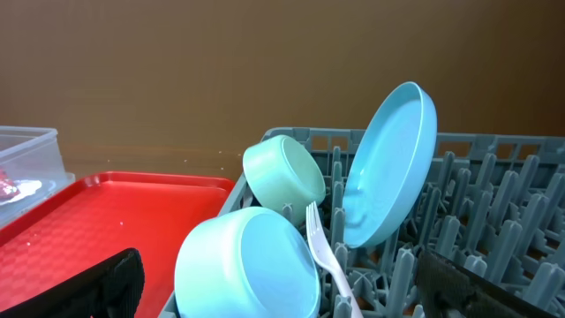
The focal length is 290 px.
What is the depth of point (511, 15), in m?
0.483
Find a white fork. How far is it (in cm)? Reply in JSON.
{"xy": [326, 247], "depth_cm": 23.6}
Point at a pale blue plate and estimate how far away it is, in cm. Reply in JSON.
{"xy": [394, 159], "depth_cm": 33.9}
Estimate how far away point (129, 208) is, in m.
0.448
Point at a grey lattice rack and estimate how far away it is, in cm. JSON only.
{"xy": [473, 224], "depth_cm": 33.3}
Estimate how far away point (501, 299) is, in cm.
6.2
